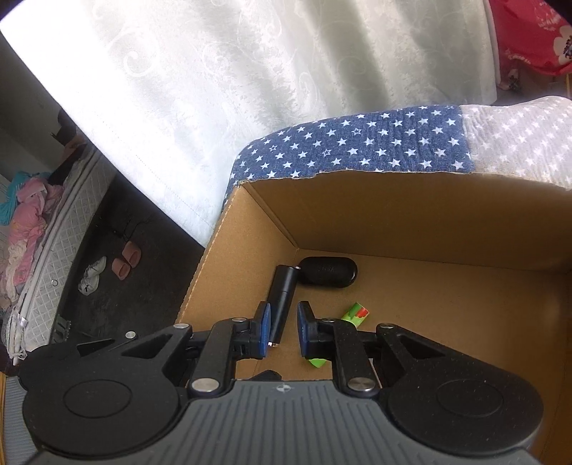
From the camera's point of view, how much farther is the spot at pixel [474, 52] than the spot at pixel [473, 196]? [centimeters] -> Roughly 40.8 cm
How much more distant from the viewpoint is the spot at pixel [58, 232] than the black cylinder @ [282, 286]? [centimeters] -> Roughly 92.9 cm
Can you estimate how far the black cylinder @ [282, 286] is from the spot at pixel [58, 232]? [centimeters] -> Roughly 164.1 cm
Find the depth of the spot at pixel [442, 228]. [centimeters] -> Roughly 17.4 cm
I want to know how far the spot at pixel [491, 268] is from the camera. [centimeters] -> Roughly 18.3 cm
